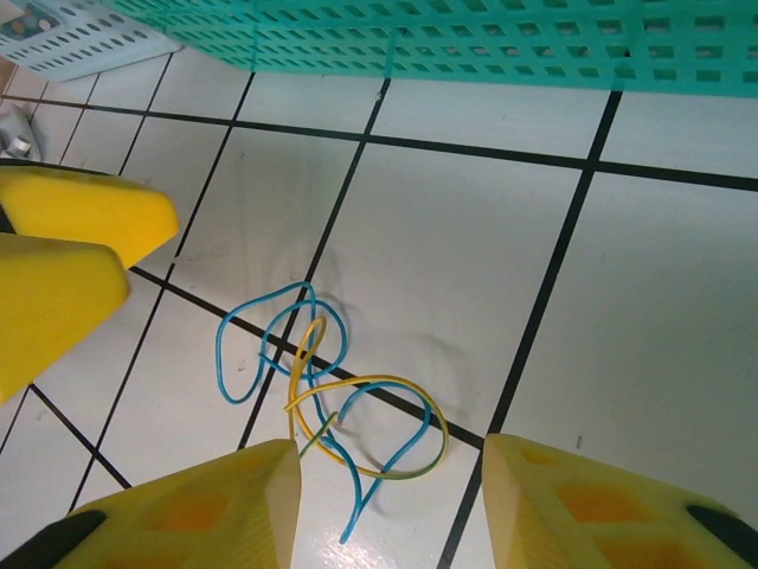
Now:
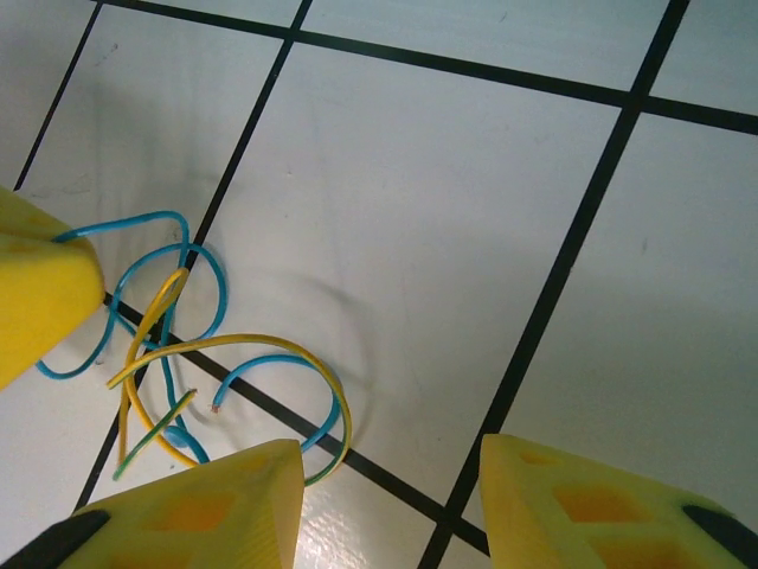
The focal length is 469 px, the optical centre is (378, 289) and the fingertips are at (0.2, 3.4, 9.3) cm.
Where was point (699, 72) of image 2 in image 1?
[629, 143]
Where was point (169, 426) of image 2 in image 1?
[323, 436]
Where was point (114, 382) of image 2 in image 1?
[288, 407]
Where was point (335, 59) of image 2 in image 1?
[395, 153]
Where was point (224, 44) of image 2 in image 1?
[319, 148]
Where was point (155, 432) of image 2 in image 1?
[314, 440]
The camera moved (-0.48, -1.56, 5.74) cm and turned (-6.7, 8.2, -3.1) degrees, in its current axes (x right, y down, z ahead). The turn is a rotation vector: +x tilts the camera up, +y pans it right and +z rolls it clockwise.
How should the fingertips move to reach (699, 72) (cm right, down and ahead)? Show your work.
Same point in image 1: (629, 143)
Lens distortion: small
Corrected for the turn = (629, 143) rotated by (6.7, -8.2, 3.1) degrees = (565, 104)
Parallax in x = 565 - 699 = -134 px
Pixels from centre = 565 - 378 = 187 px
Depth = (focal length * move right - pixels from centre * move ahead) / parallax = (469 * (-0.48) - 187 * 5.74) / (-134) = (-225.12 - 1073.38) / (-134) = -1298.5 / (-134) = 9.7 cm
Right of the camera = (x - centre x) * depth / focal length = (699 - 378) * 9.7 / 469 = 6.6 cm
Down from the camera = (y - centre y) * depth / focal length = (72 - 289) * 9.7 / 469 = -4.5 cm
Offset = (right, down, depth) - fingertips = (6.6, -4.5, 9.7) - (0.2, 3.4, 9.3) = (6.4, -7.9, 0.4) cm
If I closed now, would that point be between the fingertips? no
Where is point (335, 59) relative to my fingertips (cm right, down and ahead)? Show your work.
Same point in image 1: (395, 153)
Lens distortion: small
Corrected for the turn = (395, 153) rotated by (6.7, -8.2, 3.1) degrees = (336, 90)
Parallax in y = 90 - 59 = 31 px
Pixels from centre = 90 - 289 = -199 px
Depth = (focal length * move down - pixels from centre * move ahead) / parallax = (469 * (-1.56) - (-199) * 5.74) / 31 = (-731.64 - (-1142.26)) / 31 = 410.62 / 31 = 13.2 cm
Right of the camera = (x - centre x) * depth / focal length = (335 - 378) * 13.2 / 469 = -1.2 cm
Down from the camera = (y - centre y) * depth / focal length = (59 - 289) * 13.2 / 469 = -6.5 cm
Offset = (right, down, depth) - fingertips = (-1.2, -6.5, 13.2) - (0.2, 3.4, 9.3) = (-1.4, -9.9, 3.9) cm
If I closed now, would that point be between the fingertips? no
